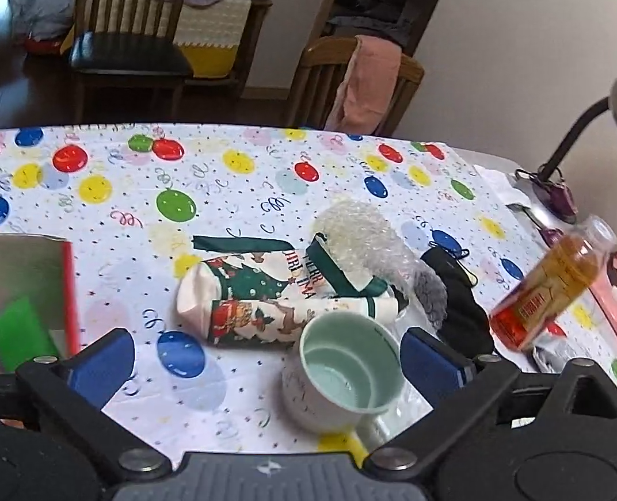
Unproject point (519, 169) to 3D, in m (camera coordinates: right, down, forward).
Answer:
(0.452, -0.164, 0.830)

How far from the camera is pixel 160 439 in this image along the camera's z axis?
0.913 ft

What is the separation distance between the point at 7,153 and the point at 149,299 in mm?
264

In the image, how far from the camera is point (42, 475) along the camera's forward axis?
0.045 metres

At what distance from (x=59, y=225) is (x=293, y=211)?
0.263m

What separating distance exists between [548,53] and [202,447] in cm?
106.7

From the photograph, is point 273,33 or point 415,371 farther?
point 273,33

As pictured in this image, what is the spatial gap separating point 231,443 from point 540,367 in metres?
0.373

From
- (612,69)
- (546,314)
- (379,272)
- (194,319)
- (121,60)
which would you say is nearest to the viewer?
(194,319)

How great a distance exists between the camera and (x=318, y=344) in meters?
0.342

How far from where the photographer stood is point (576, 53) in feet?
2.586

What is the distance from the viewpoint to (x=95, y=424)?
0.062 meters

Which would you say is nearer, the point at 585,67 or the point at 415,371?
the point at 415,371

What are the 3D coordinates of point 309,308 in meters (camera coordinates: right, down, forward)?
(0.001, 0.045, 0.338)

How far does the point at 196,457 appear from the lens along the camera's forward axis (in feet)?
0.186

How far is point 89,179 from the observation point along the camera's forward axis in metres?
0.425

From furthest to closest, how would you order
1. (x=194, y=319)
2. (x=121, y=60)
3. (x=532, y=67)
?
(x=121, y=60) > (x=532, y=67) > (x=194, y=319)

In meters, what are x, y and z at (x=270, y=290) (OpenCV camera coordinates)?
(-0.034, 0.037, 0.392)

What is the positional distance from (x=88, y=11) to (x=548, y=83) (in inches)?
64.27

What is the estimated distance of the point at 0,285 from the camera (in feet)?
0.787

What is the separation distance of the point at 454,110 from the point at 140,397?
3.650ft

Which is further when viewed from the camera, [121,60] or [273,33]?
[273,33]

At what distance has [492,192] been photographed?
29.25 inches
